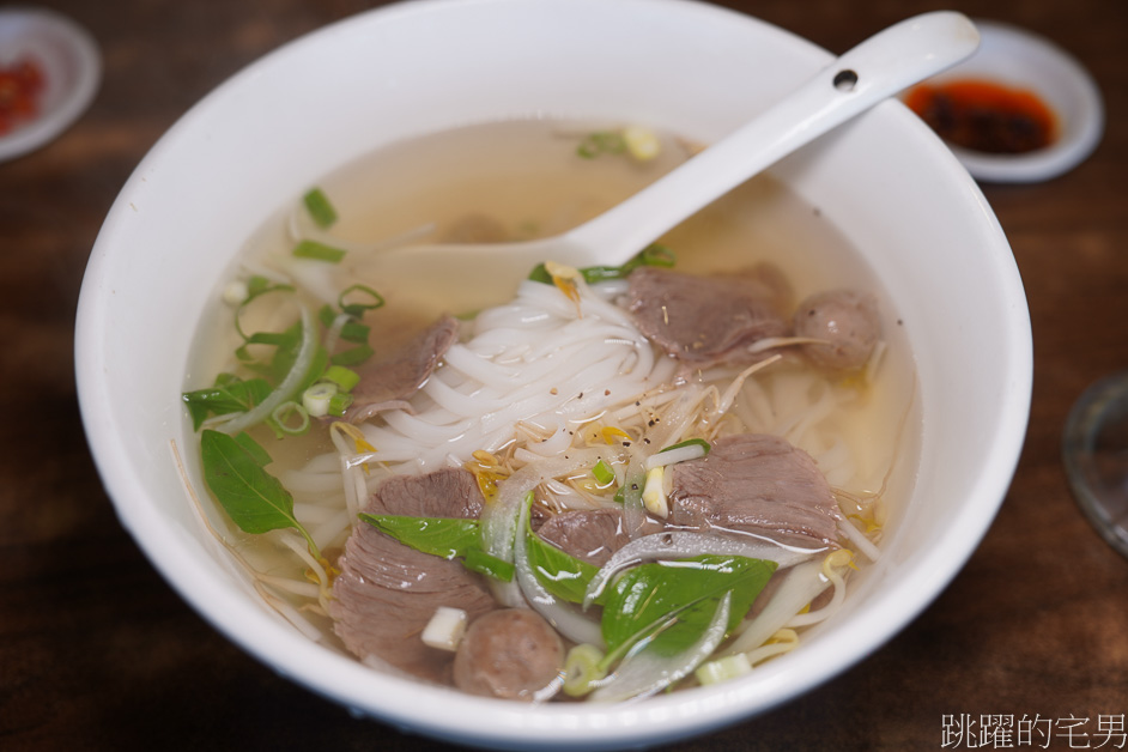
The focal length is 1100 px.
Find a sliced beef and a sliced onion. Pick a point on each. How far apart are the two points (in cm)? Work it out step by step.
Sliced beef: pixel (406, 576), depth ~ 19.3 cm
Sliced onion: pixel (689, 550), depth ~ 19.5 cm
Offset across the image ~ 5.0 cm
Depth offset = 19.5 - 19.3 = 0.2 cm
Distance = sqrt(offset across the image**2 + depth offset**2) = sqrt(5.0**2 + 0.2**2) = 5.0 cm
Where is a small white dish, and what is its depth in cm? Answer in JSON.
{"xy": [1045, 83], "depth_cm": 31.1}
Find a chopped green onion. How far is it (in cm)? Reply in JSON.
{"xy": [614, 271], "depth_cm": 23.4}
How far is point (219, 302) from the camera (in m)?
0.226
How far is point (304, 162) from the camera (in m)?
0.240
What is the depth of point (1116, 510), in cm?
22.7
